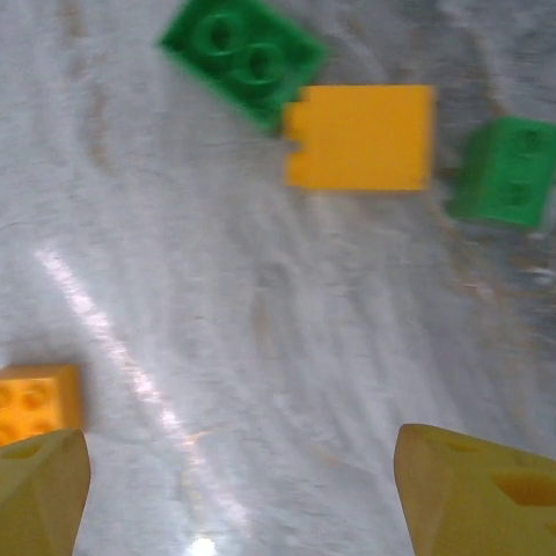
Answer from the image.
If a tool sweeps the green brick at x=512, y=156 leftward in the camera image, does the green brick at x=512, y=156 get closer to the orange lego at x=364, y=136?
yes
If each half of the frame held a separate inventory, which half's inventory, right or left, would be missing the small orange plastic brick at x=29, y=402?
right
If you cut the picture in two and binned the half without the green brick at x=512, y=156, which half, right or left, did you bin?
left
Would panning the wrist camera slightly right bring the small orange plastic brick at x=29, y=402 nearer the image centre?
no
Ranked by vertical place in the image, with rank 1 nearest the top edge, which of the small orange plastic brick at x=29, y=402 or the orange lego at x=364, y=136 has the lower-numbered rank?
the orange lego
If this photo were cropped to just its left half, would most of the orange lego at x=364, y=136 survive the crop?
no
